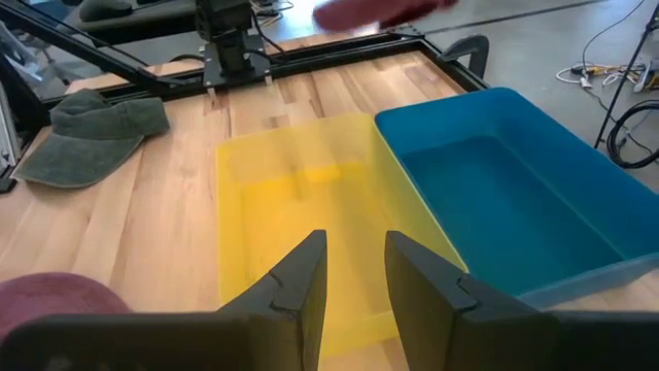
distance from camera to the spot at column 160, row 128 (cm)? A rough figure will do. 53
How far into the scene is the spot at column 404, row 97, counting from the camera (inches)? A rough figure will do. 22
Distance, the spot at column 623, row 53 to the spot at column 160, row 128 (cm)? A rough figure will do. 307
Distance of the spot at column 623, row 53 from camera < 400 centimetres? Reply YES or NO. YES
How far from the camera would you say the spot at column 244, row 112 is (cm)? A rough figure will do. 57
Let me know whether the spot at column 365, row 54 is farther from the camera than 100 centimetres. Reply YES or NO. NO
